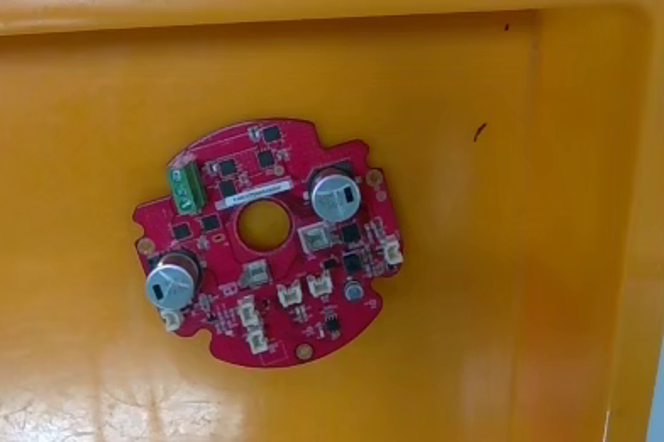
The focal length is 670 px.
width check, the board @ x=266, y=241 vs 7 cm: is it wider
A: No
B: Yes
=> B: Yes
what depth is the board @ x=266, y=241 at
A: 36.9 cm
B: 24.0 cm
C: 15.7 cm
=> B: 24.0 cm
